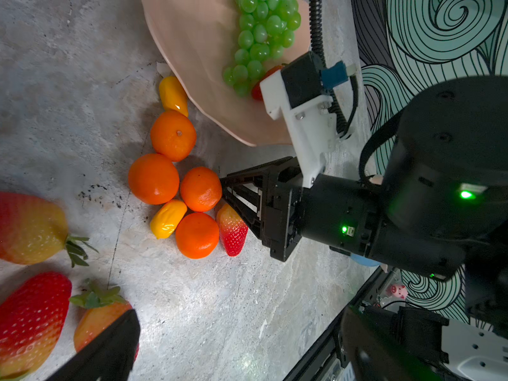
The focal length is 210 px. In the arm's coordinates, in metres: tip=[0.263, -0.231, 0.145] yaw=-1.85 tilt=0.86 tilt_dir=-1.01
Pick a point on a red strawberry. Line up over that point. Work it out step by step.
Red strawberry: at (16, 337)
Where the gripper would land: (148, 270)
Offset right in the image: about -0.081 m
Offset up in the image: about -0.022 m
Image right, in the arm's axes = (cos(yaw), sin(yaw)) = (cos(-1.85), sin(-1.85)) = (-0.276, -0.961)
Image up, in the arm's axes = (-sin(yaw), cos(yaw)) = (0.961, -0.276)
Move = offset right * image right + offset up * image up = -0.081 * (-0.276, -0.961) + (-0.022) * (0.961, -0.276) = (0.001, 0.084) m
Goal = tip + move = (0.263, -0.231) + (0.001, 0.084) = (0.264, -0.147) m
Length of the move = sqrt(0.001^2 + 0.084^2) = 0.084 m
Lined up to begin with (within 0.02 m)? 0.084 >= 0.02, so no
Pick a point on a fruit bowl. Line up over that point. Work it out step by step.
Fruit bowl: at (194, 29)
Where the gripper would land: (148, 270)
Offset right in the image: about 0.033 m
Offset up in the image: about 0.245 m
Image right, in the arm's axes = (cos(yaw), sin(yaw)) = (cos(-1.85), sin(-1.85)) = (-0.276, -0.961)
Image up, in the arm's axes = (-sin(yaw), cos(yaw)) = (0.961, -0.276)
Move = offset right * image right + offset up * image up = 0.033 * (-0.276, -0.961) + 0.245 * (0.961, -0.276) = (0.226, -0.099) m
Goal = tip + move = (0.263, -0.231) + (0.226, -0.099) = (0.489, -0.330) m
Length of the move = sqrt(0.226^2 + (-0.099)^2) = 0.247 m
Lined up to begin with (within 0.02 m)? 0.247 >= 0.02, so no
